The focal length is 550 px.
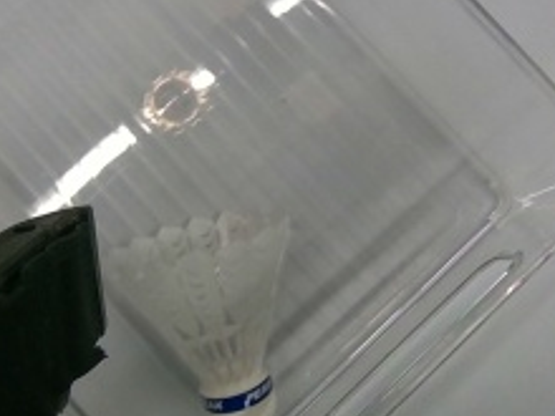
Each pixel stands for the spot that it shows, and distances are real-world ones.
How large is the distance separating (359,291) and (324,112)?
0.248 ft

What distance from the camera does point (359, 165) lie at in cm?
22.6

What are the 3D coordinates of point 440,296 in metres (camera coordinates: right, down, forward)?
(0.067, 0.036, 0.221)

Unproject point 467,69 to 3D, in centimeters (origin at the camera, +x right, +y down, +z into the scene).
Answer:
(8.2, -5.9, 22.8)

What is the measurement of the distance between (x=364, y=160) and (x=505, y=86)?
0.227 ft

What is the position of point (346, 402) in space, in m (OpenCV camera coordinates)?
(0.028, 0.079, 0.219)

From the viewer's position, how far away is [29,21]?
0.235 m

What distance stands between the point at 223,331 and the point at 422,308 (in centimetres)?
8.2

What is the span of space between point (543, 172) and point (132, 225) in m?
0.173

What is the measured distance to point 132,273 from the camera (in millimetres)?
223

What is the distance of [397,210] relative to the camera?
22.4 centimetres

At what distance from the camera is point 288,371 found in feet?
0.725

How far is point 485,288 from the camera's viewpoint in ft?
0.724

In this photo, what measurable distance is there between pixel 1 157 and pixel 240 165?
98 mm

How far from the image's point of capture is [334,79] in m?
0.229

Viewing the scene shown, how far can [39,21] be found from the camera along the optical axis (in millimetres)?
235

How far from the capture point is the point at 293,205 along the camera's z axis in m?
0.226
